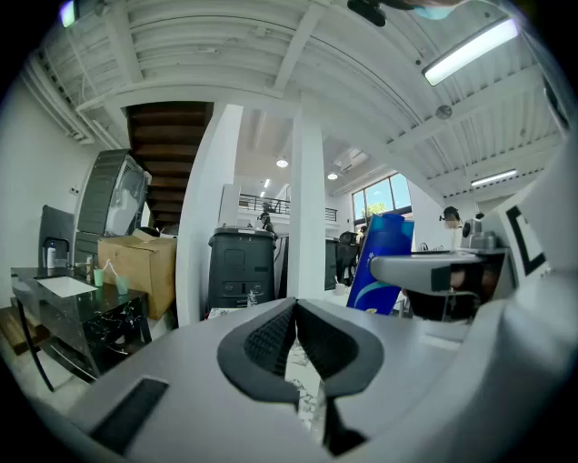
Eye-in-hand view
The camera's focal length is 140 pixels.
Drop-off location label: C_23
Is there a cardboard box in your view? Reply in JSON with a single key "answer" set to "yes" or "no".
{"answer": "yes"}

Quick one: the point at pixel column 387, row 237 nearer the lens than pixel column 188, row 312?
Yes.

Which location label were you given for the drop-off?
The drop-off location label is C_23.

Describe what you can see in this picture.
A wide-angle view shows a gripper with dark jaws in front of a white industrial-style room with a cardboard box, large dark containers, a dark glossy table and a tall blue object.

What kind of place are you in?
You are indoors in a white-painted, workshop-like space with a high ceiling.

